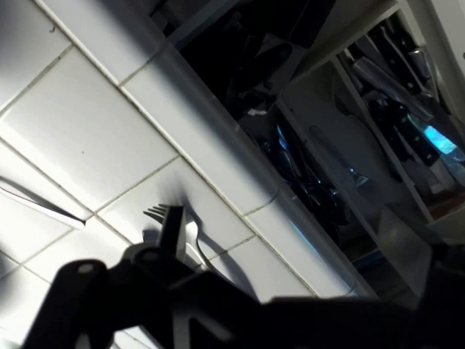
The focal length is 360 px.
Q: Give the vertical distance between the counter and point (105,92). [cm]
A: 0.0
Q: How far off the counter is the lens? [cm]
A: 25.5
